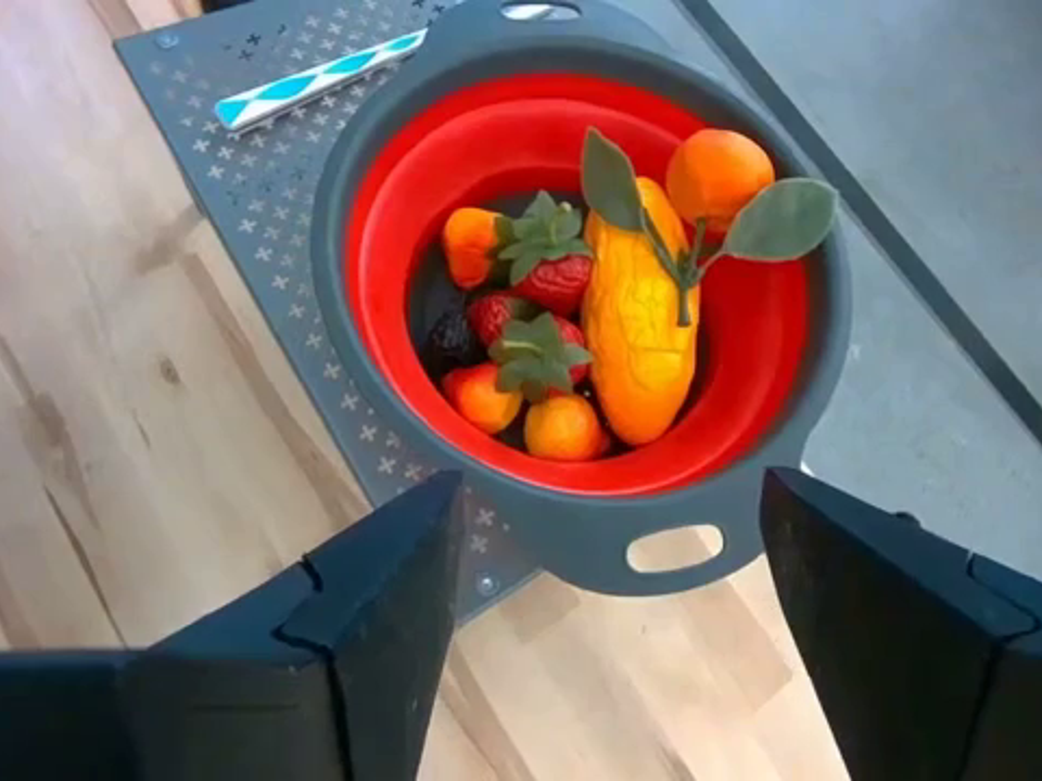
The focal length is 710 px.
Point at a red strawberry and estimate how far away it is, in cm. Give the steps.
Position in the image: (496, 306)
Opposite edges: (472, 329), (519, 297)
Size in pixels = sqrt((519 - 472)**2 + (329 - 297)**2) = 57 px
Real size ~ 2.4 cm
Depth = focal length * real size / size in pixels = 710 * 2.4 / 57 = 29.9 cm
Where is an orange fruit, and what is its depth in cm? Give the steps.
Position in the image: (719, 165)
Opposite edges: (677, 213), (749, 141)
Size in pixels = sqrt((749 - 677)**2 + (213 - 141)**2) = 102 px
Real size ~ 3.8 cm
Depth = focal length * real size / size in pixels = 710 * 3.8 / 102 = 26.5 cm
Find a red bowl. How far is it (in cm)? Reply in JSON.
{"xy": [487, 148], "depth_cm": 30.4}
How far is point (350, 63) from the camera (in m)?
0.348
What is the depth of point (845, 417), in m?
1.492
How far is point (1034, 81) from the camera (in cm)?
198.6
